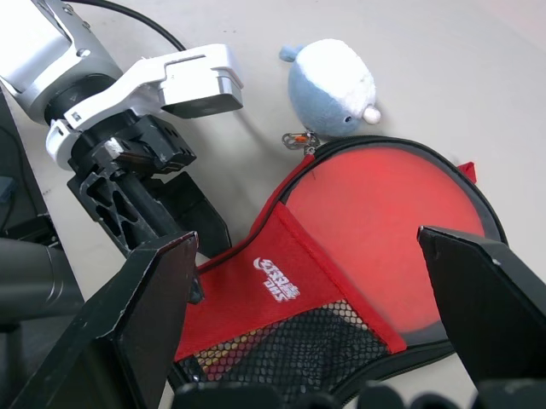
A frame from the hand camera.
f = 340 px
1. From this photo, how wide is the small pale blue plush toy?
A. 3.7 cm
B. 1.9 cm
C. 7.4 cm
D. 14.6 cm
C. 7.4 cm
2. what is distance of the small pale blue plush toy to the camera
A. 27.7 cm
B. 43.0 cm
A. 27.7 cm
